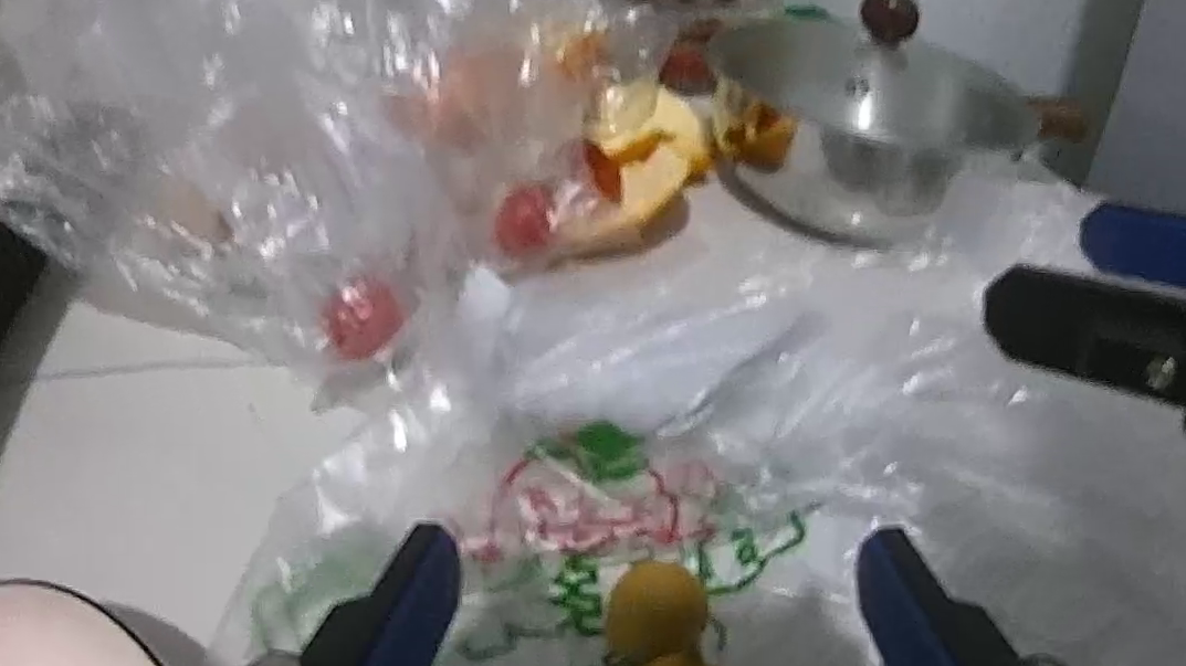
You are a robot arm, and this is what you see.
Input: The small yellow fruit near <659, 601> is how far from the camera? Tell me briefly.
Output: The small yellow fruit near <659, 601> is at a depth of 0.15 meters.
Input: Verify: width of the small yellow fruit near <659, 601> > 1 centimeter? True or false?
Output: True.
